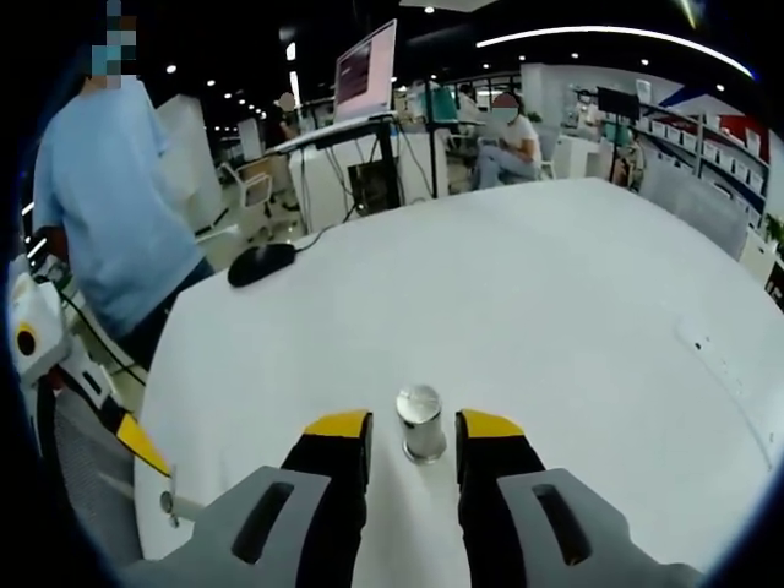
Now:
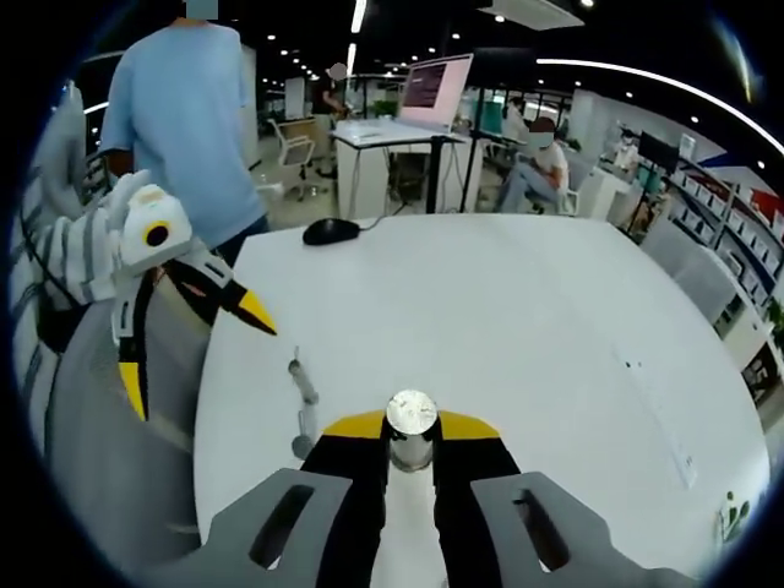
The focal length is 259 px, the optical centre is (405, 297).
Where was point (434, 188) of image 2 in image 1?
[394, 184]
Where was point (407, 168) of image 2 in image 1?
[371, 181]
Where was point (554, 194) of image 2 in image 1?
[528, 169]
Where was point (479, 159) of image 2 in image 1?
[441, 153]
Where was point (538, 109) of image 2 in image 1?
[489, 95]
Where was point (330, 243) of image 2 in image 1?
[261, 276]
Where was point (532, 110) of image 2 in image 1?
[484, 97]
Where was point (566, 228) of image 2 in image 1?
[558, 191]
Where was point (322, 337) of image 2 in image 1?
[244, 420]
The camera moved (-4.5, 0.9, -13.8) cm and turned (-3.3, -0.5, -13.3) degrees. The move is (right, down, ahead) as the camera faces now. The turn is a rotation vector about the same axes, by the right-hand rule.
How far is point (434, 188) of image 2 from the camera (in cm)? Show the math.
Same point in image 1: (394, 184)
Lens distortion: too large to triangulate
Depth ≈ 84.2 cm
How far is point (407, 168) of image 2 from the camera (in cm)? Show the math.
Same point in image 1: (371, 181)
Lens distortion: too large to triangulate
Depth ≈ 225.9 cm
